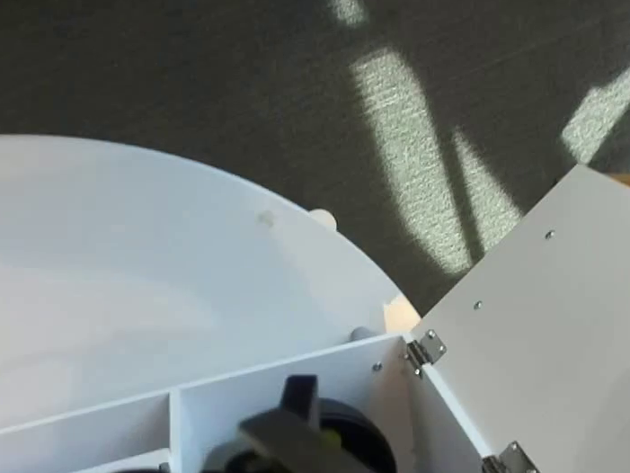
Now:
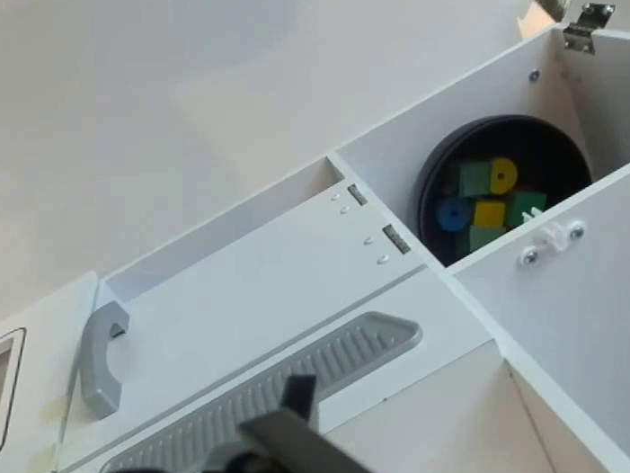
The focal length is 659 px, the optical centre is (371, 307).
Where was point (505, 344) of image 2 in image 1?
out of view
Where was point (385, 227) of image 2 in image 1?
out of view
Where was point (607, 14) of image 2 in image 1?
[439, 353]
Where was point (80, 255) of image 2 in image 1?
out of view
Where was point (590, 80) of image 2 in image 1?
[417, 392]
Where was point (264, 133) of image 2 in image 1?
[121, 350]
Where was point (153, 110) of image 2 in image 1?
[17, 308]
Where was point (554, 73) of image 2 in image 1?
[395, 368]
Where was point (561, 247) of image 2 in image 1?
out of view
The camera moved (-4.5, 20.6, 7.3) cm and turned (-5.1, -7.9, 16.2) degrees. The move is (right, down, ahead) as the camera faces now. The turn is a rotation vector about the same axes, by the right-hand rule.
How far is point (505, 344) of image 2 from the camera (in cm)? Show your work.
In image 1: out of view, so can't triangulate
Depth ≈ 29.9 cm
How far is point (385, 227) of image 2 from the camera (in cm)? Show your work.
In image 1: out of view, so can't triangulate
Depth ≈ 43.0 cm
